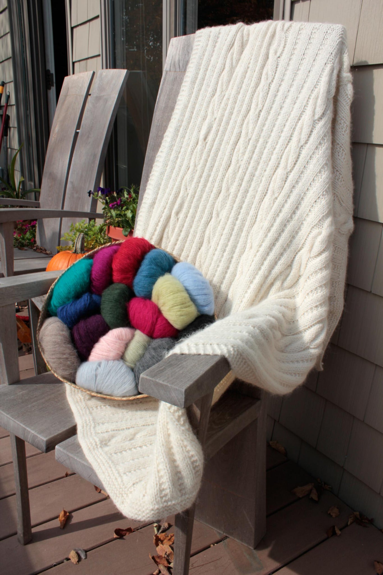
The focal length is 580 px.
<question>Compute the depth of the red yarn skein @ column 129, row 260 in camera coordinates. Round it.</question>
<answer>125 centimeters</answer>
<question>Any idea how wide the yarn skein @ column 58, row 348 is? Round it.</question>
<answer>7 centimeters</answer>
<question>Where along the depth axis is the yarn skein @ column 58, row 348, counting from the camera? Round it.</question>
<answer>120 centimeters</answer>
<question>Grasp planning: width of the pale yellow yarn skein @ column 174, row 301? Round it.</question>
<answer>6 centimeters</answer>
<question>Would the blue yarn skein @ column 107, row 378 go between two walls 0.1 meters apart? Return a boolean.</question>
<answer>true</answer>
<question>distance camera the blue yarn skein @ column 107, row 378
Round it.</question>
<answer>116 centimeters</answer>
